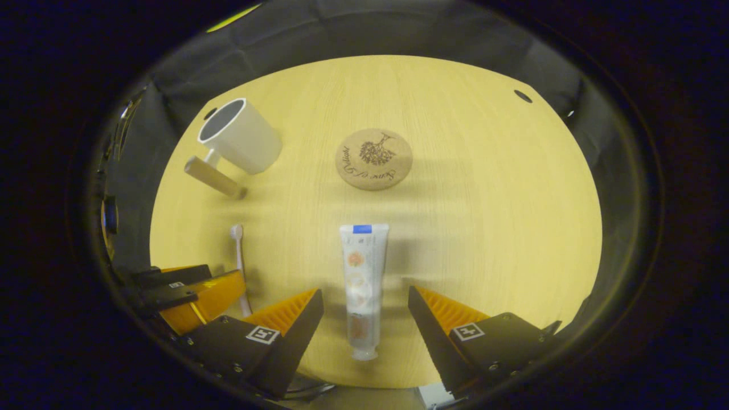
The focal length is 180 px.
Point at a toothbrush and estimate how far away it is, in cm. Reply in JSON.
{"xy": [236, 229], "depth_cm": 19.9}
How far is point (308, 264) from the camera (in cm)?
18.7
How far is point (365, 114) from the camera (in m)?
0.239
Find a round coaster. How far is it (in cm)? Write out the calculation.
Pixel: (373, 158)
Opposite edges: (335, 159), (412, 159)
Size in the image = 412 - 335 = 77 px
Physical size: about 9.3 cm
Distance = focal length * physical size / size in the image = 180 * 9.3 / 77 = 21.7 cm
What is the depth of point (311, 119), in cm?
25.1
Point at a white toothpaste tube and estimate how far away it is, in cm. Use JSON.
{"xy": [365, 309], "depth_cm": 14.2}
